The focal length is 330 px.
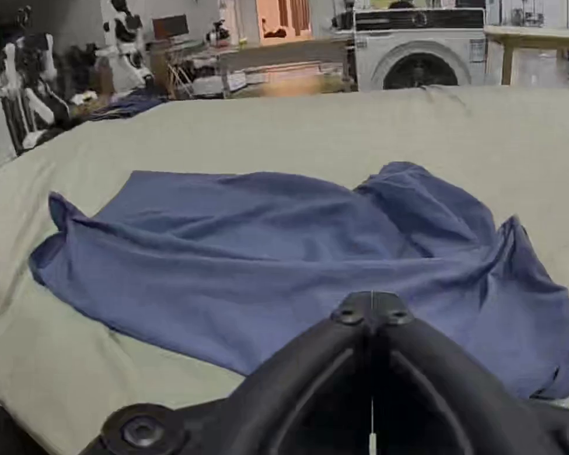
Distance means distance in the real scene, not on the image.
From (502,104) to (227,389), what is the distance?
84.8 centimetres

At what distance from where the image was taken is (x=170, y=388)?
0.253 m

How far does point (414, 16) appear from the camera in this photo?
1.097m

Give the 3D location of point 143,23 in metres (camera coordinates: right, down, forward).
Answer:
(-2.567, -3.145, 4.606)

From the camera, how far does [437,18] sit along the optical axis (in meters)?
1.066

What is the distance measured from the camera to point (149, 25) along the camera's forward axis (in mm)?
4707

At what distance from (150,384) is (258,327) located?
109 millimetres

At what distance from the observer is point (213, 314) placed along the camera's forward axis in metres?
0.312

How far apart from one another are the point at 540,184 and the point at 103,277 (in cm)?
58.7

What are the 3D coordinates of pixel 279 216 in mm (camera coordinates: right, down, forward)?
(-6, -14, 418)

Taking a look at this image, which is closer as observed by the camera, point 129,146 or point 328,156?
point 328,156

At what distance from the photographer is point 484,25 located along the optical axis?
101.7 centimetres

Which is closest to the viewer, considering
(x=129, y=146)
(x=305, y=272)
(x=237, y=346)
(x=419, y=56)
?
(x=237, y=346)

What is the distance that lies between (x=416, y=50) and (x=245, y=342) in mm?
1362

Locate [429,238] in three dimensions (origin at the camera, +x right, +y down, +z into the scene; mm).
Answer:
(145, 15, 317)

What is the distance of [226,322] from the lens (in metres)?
0.300

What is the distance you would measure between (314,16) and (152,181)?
6.223 m

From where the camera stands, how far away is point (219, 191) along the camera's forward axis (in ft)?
1.681

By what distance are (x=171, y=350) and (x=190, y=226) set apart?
18.1 cm

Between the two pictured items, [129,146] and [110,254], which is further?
[129,146]

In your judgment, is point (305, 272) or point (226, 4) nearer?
point (305, 272)

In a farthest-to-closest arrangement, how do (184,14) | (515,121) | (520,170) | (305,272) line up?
1. (184,14)
2. (515,121)
3. (520,170)
4. (305,272)

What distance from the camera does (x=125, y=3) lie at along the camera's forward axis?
10.127 ft
